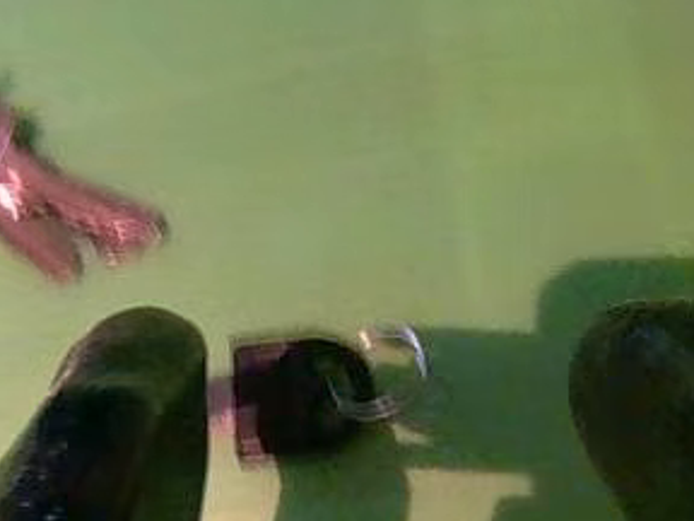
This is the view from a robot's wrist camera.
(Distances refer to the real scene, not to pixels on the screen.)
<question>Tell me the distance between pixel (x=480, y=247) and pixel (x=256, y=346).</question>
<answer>3.8 cm</answer>
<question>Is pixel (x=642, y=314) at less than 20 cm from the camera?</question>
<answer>yes</answer>
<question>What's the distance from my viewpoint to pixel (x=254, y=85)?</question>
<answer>16.6 cm</answer>
